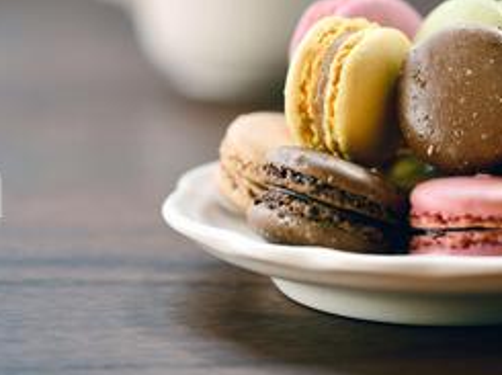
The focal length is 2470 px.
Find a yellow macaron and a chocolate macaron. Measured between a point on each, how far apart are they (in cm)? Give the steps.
Yellow macaron: at (347, 89), depth ~ 72.2 cm
Chocolate macaron: at (476, 99), depth ~ 71.1 cm
Offset in the image plane ~ 3.7 cm
Depth offset = 72.2 - 71.1 = 1.1 cm
Straight-line distance = sqrt(offset in the image plane**2 + depth offset**2) = sqrt(3.7**2 + 1.1**2) = 3.9 cm
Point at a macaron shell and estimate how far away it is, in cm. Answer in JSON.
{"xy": [486, 242], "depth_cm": 69.7}
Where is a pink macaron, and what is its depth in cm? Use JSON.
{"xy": [482, 218], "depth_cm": 69.7}
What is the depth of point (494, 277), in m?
0.669
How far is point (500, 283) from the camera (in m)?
0.671
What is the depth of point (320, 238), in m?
0.701
